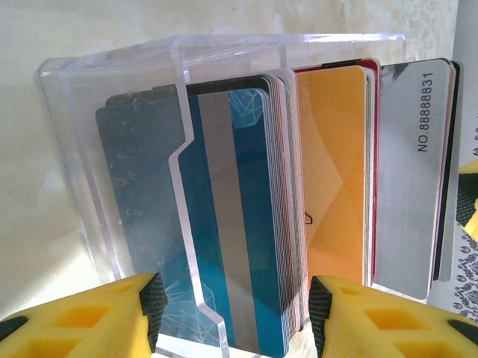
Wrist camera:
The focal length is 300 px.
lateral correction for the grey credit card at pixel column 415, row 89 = right
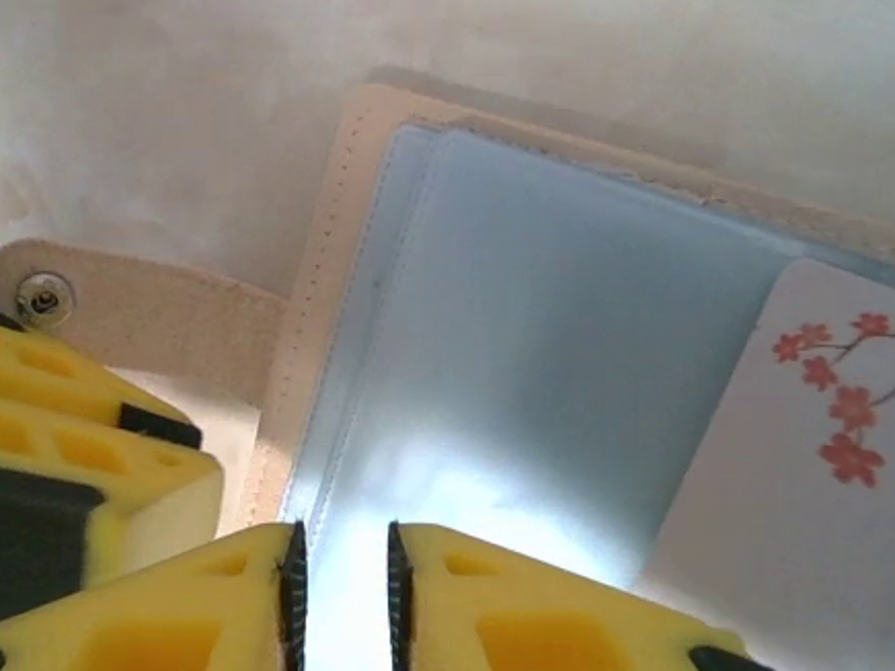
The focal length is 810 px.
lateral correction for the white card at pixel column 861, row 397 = right
